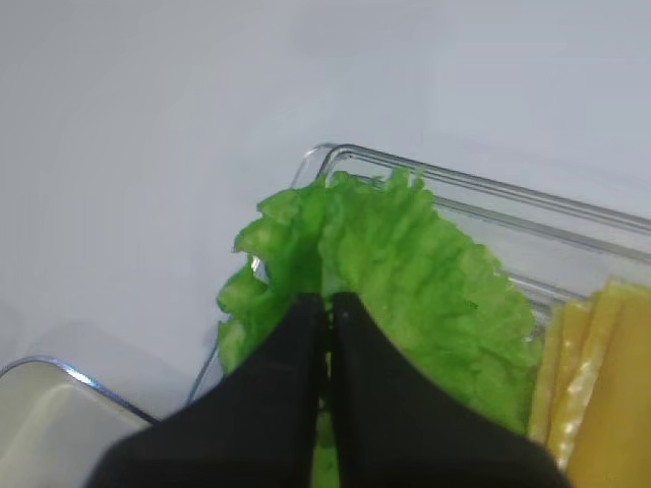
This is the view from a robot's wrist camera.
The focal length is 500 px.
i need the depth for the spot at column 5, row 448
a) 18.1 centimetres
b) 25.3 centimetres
b) 25.3 centimetres

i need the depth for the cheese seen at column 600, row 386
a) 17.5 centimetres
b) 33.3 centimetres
a) 17.5 centimetres

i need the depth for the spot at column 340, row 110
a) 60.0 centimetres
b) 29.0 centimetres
b) 29.0 centimetres

